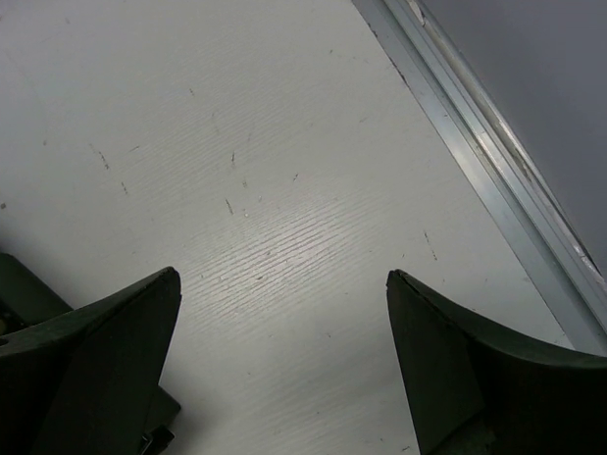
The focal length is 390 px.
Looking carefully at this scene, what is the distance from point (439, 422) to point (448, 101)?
32.0cm

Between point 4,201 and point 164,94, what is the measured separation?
0.189 m

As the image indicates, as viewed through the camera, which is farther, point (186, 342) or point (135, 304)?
point (186, 342)

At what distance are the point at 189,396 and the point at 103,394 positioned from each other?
0.828 feet

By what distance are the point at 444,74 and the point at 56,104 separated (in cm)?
37.8

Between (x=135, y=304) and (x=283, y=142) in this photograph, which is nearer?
(x=135, y=304)

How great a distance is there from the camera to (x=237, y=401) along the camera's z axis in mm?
309

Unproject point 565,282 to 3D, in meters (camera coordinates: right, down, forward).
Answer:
(0.216, 0.046, 0.315)

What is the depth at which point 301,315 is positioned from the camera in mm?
315

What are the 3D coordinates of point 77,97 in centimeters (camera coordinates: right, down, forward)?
(-22.3, -12.9, 37.7)

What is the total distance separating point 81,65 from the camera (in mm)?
382

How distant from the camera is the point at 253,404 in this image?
12.11 inches

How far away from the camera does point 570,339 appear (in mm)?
289

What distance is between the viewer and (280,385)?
0.307 meters

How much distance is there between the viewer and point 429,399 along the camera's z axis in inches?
4.03

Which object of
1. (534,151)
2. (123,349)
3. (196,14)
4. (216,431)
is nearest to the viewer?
(123,349)

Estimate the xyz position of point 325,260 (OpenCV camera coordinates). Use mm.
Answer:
(18, 27, 320)

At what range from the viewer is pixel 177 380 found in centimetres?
31.9

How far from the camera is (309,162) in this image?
1.104ft

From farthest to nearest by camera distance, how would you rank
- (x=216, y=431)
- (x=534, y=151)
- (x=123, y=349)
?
(x=534, y=151), (x=216, y=431), (x=123, y=349)

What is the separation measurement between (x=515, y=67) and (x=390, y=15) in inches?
5.05

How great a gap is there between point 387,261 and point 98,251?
0.849 feet

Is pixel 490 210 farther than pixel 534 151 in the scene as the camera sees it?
No
